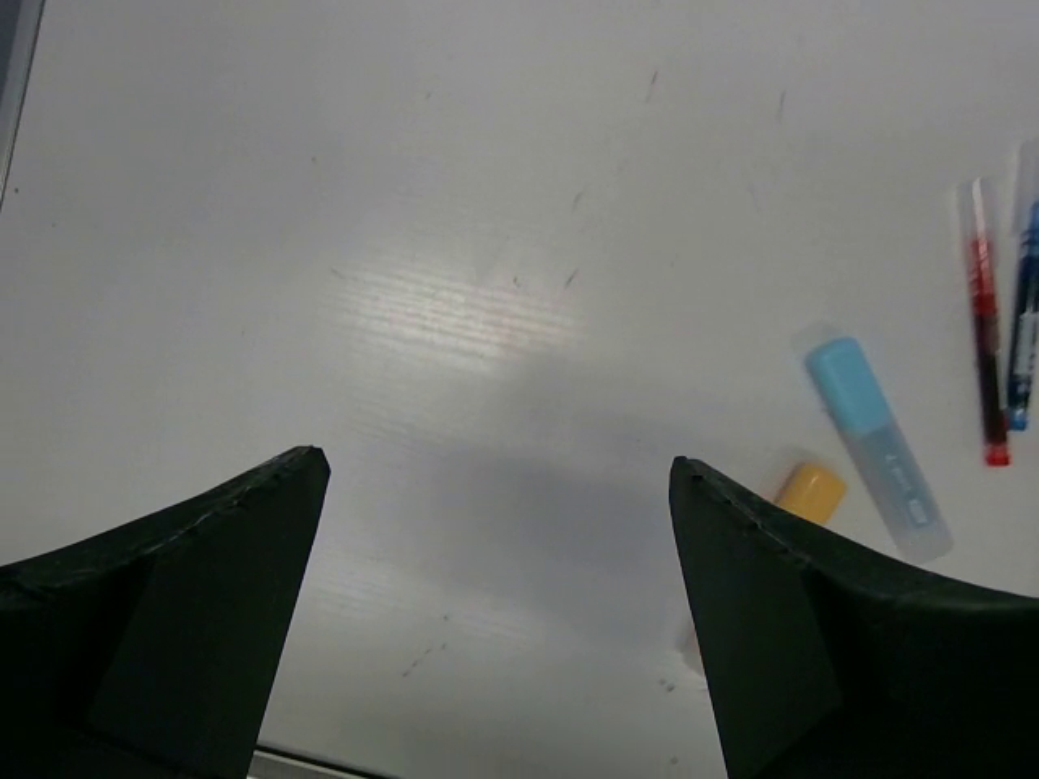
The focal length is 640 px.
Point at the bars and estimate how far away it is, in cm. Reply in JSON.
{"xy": [877, 447], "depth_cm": 30.2}
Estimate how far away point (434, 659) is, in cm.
32.5
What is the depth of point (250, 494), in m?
0.11
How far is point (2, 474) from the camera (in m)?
0.33
